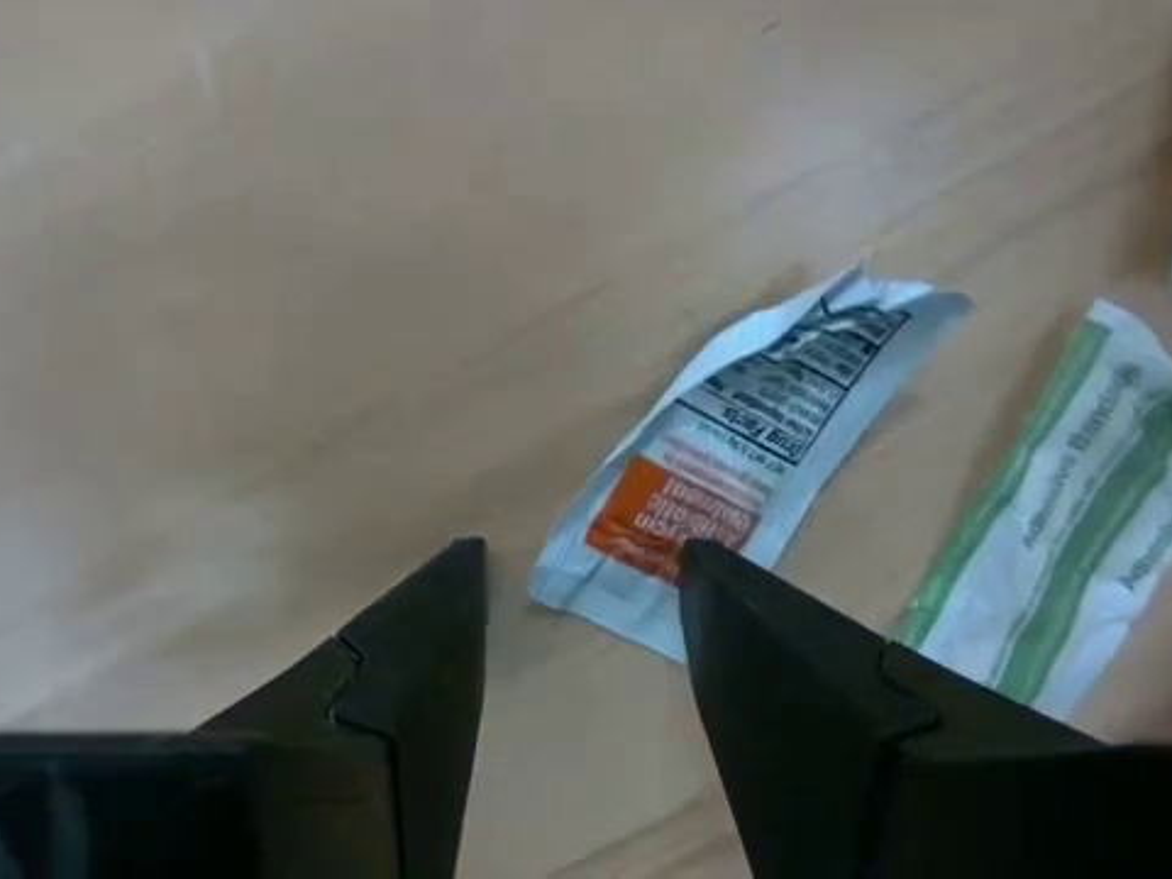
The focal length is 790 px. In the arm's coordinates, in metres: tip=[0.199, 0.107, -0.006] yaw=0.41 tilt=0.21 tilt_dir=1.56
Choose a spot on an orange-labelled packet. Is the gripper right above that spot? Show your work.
Orange-labelled packet: at (728, 465)
Going straight down, the gripper lands at: (582, 578)
Offset right in the image ≈ 0.021 m
Offset up in the image ≈ 0.016 m
Image right, in the arm's axes = (cos(yaw), sin(yaw)) = (cos(0.41), sin(0.41)) = (0.917, 0.399)
Image up, in the arm's axes = (-sin(yaw), cos(yaw)) = (-0.399, 0.917)
Move = offset right × image right + offset up × image up = 0.021 × (0.917, 0.399) + 0.016 × (-0.399, 0.917) = (0.013, 0.023) m
New position = tip + move = (0.199, 0.107) + (0.013, 0.023) = (0.212, 0.130) m
Distance to move = √(0.013² + 0.023²) = 0.026 m
Lined up (within 0.02 m)? 0.026 ≥ 0.02, so no
